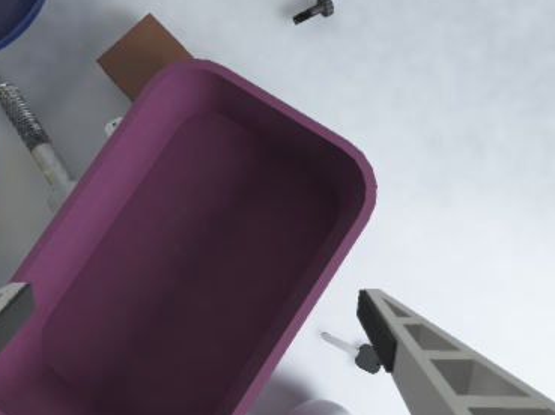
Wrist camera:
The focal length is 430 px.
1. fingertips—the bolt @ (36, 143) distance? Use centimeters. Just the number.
26.4
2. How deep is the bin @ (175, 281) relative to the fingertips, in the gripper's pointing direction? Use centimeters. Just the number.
18.8
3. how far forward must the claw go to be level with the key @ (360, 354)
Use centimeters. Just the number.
15.7
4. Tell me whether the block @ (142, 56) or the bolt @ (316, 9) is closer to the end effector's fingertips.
block
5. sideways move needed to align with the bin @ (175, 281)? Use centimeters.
left: 3.2
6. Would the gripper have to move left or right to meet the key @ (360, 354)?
right
